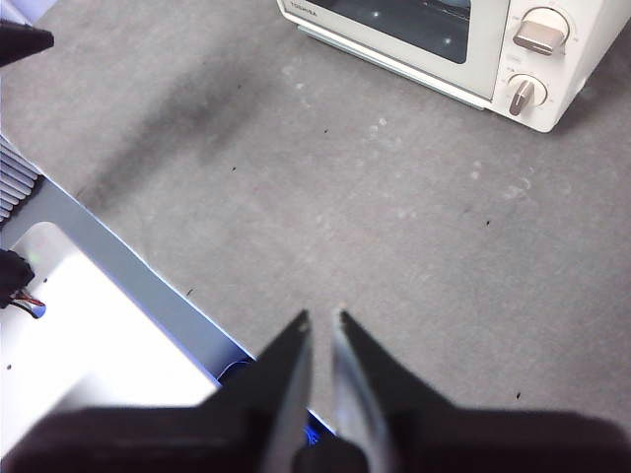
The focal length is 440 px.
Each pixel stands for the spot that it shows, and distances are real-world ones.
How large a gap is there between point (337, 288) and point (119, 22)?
21.79 inches

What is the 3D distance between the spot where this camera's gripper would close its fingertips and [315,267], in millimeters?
345

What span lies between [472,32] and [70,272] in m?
0.509

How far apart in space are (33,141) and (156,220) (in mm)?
256

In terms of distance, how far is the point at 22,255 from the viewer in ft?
1.825

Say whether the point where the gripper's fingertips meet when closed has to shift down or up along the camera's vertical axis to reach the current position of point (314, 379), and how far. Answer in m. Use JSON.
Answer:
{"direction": "down", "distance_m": 0.116}

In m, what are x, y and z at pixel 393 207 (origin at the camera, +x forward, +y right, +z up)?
(0.484, 0.077, 0.030)

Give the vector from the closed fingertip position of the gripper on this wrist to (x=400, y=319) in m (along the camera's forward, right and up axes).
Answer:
(0.306, 0.077, -0.058)

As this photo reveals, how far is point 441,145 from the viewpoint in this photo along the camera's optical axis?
49.9cm

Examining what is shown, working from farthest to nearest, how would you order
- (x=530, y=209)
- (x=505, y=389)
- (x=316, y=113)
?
(x=316, y=113) > (x=530, y=209) > (x=505, y=389)

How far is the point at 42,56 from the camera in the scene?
0.698 meters

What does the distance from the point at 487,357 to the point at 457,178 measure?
18.7cm

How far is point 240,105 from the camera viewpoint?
22.84 inches

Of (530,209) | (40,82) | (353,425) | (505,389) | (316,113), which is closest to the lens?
(353,425)

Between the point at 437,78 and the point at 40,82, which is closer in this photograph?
the point at 437,78

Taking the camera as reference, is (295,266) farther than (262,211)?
No

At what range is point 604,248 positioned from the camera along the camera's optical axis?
0.423 meters

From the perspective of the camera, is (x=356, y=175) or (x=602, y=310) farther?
(x=356, y=175)

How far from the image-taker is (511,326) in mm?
416

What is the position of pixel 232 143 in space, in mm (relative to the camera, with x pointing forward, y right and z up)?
(561, -115, 116)

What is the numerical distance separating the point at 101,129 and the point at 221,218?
24.1 cm

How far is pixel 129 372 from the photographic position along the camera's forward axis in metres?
0.473

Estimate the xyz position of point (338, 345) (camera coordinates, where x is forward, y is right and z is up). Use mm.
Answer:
(104, 4, -26)

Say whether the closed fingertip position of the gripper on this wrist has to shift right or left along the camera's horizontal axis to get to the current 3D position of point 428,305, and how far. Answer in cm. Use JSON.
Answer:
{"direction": "right", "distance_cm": 10.4}

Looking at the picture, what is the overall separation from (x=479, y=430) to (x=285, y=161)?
498mm

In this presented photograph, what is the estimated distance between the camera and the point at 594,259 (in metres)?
0.422

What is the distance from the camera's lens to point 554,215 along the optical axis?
44.5 cm
